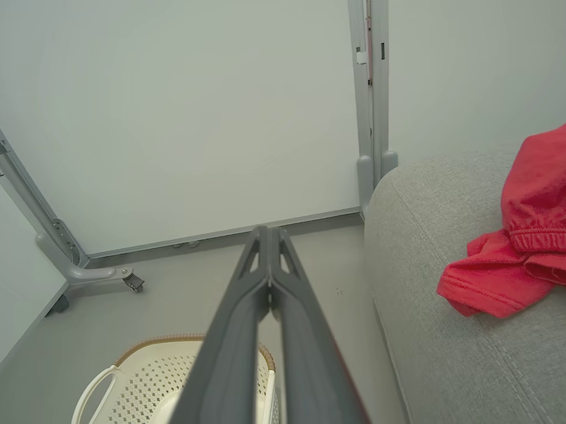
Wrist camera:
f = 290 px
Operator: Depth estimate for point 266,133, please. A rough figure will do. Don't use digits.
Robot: Thirty inches
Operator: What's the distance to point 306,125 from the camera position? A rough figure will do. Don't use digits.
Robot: Thirty inches
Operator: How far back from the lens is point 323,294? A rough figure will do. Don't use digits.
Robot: Twenty-eight inches
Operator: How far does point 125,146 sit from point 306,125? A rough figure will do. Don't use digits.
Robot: Nineteen inches
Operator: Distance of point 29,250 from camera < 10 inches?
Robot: No
